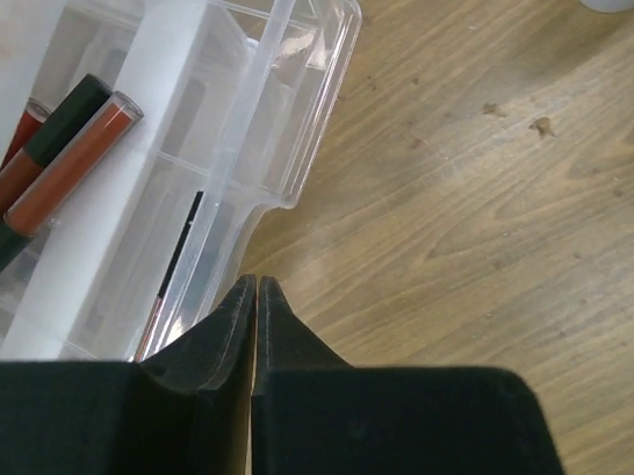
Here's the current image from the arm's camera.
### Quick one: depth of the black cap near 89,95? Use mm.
Roughly 157 mm from the viewpoint.

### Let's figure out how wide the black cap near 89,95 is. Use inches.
0.4 in

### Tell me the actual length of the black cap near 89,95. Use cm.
3.7 cm end to end.

